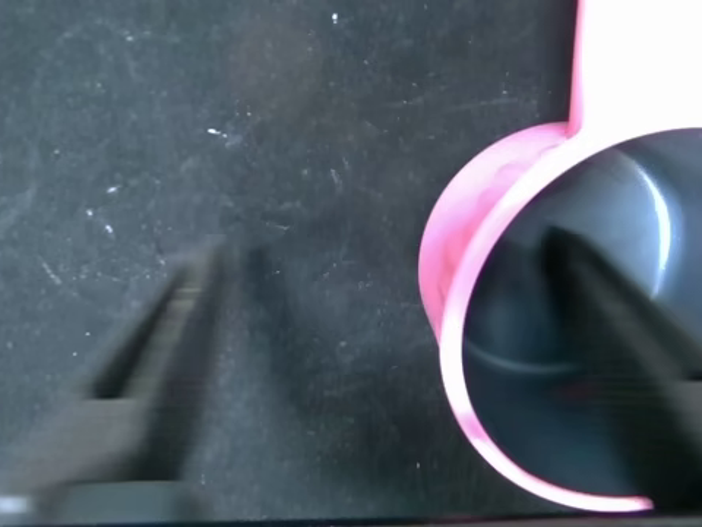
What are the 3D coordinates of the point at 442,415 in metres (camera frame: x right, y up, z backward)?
(0.030, -0.050, -0.157)

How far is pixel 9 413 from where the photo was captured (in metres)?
0.152

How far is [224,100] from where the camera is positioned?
0.418ft

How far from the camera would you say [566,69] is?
128 mm

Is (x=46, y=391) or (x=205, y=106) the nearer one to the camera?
(x=205, y=106)

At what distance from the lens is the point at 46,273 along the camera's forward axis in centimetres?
13.9

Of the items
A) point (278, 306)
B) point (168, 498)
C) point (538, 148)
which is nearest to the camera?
point (168, 498)

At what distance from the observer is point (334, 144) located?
131 millimetres

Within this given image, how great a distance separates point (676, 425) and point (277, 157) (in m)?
0.107

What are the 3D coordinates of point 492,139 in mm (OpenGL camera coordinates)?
(40, 35, -133)

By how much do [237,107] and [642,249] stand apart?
0.412 feet

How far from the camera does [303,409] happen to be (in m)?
0.155

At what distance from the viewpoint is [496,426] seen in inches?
4.20

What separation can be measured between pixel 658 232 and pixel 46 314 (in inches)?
7.35

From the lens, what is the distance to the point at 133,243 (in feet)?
0.451

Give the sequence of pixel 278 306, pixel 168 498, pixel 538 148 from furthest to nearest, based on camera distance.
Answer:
pixel 278 306
pixel 538 148
pixel 168 498

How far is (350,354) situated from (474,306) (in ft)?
0.136

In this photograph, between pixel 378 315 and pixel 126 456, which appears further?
pixel 378 315

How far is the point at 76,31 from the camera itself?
0.121 meters

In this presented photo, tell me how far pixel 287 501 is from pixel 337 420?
0.122 feet

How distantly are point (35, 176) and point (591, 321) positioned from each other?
0.149 metres

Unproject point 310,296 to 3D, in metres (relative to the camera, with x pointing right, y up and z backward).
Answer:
(-0.012, -0.010, -0.144)

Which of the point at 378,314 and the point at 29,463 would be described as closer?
the point at 29,463
